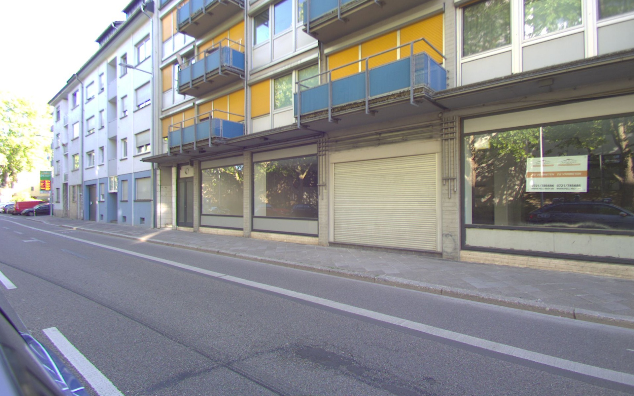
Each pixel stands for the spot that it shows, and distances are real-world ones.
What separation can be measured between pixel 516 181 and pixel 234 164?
11.7 metres

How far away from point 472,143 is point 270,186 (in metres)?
12.7

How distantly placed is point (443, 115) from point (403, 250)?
3.48 m

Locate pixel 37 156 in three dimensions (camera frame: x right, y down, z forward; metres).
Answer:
(-61.81, -8.74, 74.05)

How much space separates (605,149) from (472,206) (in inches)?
221

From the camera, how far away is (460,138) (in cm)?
783

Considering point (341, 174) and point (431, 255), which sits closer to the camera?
point (431, 255)

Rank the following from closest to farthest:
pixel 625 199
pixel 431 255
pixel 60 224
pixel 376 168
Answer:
1. pixel 431 255
2. pixel 376 168
3. pixel 625 199
4. pixel 60 224

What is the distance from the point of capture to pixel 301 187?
21183 mm

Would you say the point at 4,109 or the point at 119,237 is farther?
the point at 4,109

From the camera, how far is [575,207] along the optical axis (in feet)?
56.8

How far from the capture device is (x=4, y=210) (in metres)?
54.5

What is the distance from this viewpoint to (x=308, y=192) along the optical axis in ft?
70.9

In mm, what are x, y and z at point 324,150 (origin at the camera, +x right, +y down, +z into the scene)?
(388, -1440, 10447)

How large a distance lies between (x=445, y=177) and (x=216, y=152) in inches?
395

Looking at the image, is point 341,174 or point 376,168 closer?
point 376,168

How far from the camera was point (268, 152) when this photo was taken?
12449mm

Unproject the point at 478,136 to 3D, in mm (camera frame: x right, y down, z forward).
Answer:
(4000, -1413, 7906)

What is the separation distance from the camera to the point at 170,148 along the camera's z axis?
1463 centimetres

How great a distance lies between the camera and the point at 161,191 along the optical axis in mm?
18527

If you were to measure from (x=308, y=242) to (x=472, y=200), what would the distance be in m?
5.20

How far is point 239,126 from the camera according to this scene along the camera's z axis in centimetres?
1308

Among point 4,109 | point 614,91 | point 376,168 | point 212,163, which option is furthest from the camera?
point 4,109
